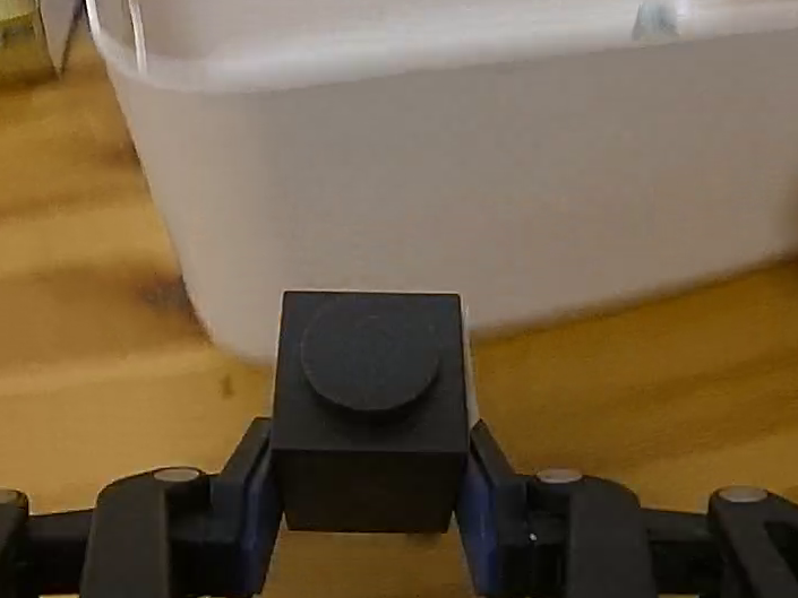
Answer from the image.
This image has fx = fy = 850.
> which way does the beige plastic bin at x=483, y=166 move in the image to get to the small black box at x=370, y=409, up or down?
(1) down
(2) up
(1)
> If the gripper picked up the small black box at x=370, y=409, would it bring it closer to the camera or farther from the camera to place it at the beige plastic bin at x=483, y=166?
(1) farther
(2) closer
(1)
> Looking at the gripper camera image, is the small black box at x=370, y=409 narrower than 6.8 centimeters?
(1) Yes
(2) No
(1)
